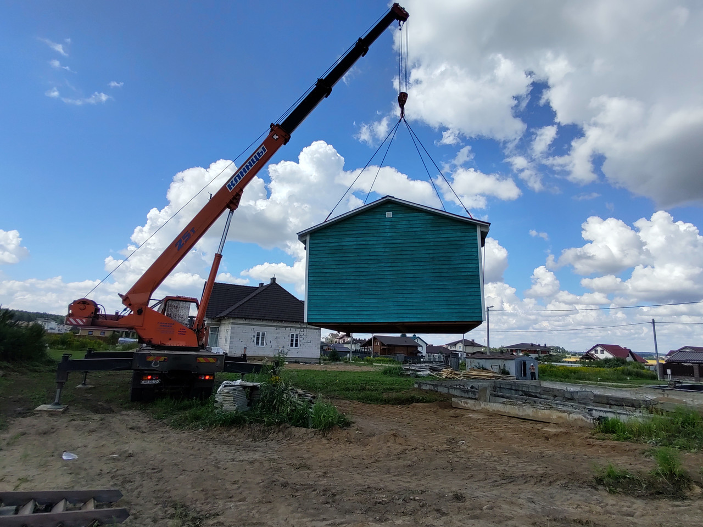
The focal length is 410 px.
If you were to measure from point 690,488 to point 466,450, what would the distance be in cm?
310

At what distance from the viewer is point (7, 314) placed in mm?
18406

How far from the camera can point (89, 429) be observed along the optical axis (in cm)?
790

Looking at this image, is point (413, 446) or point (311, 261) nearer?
point (413, 446)

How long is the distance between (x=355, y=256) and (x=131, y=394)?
283 inches

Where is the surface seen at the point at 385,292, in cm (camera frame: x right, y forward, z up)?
(102, 1209, -86)

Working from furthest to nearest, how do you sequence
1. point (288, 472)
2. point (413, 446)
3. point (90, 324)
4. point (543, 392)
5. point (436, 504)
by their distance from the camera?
point (543, 392) → point (90, 324) → point (413, 446) → point (288, 472) → point (436, 504)

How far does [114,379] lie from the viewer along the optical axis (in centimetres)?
1605

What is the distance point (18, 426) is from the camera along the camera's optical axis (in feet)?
25.2

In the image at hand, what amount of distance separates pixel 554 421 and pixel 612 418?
130 centimetres

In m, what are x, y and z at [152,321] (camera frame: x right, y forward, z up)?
(-5.14, 10.48, -1.50)

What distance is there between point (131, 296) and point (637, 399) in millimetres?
14370

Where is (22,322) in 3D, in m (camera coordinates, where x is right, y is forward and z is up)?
(-15.61, 19.23, -2.80)

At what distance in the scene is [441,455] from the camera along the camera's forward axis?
22.4 ft

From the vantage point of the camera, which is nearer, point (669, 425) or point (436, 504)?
point (436, 504)

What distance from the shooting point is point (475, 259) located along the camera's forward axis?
11609 millimetres

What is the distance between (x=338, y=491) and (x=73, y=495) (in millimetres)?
2854

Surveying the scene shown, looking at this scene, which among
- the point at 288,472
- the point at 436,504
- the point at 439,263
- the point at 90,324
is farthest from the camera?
the point at 439,263

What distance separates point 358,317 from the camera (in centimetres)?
1227

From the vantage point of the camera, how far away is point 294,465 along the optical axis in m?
6.10

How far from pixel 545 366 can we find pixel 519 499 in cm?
3769

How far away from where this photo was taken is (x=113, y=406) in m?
10.2

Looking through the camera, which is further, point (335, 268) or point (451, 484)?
point (335, 268)
